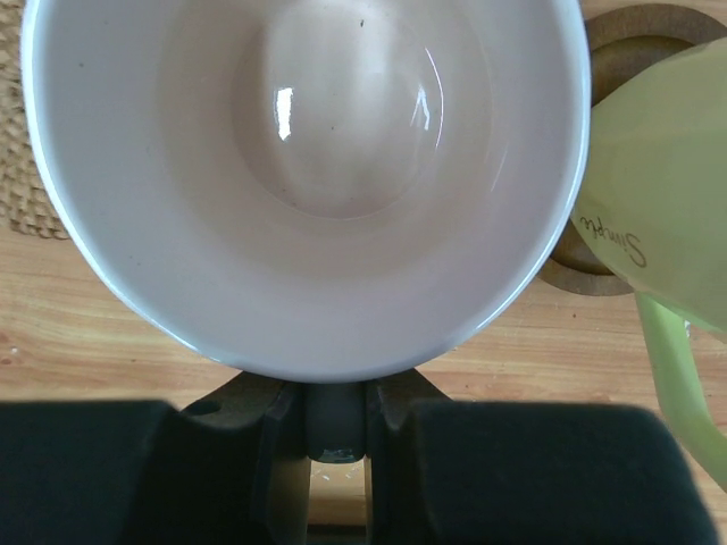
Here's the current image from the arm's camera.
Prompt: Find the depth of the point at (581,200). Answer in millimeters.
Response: 142 mm

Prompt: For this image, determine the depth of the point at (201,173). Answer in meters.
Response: 0.114 m

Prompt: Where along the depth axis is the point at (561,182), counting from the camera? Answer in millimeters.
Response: 83 mm

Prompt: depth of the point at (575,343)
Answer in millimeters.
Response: 204 mm

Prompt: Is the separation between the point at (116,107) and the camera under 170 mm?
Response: yes

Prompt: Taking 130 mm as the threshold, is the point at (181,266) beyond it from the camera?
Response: no

